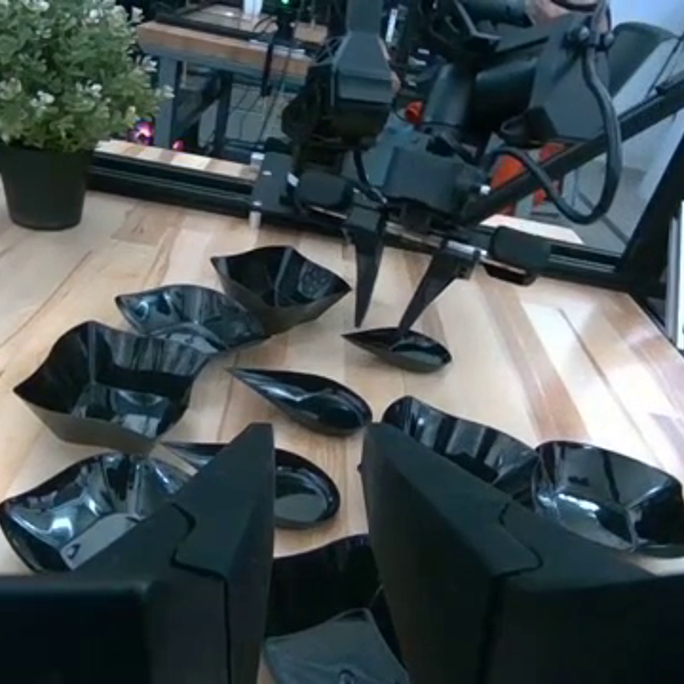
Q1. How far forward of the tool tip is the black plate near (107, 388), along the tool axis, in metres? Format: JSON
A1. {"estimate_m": 0.25}

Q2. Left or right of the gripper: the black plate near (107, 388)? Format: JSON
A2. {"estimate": "left"}

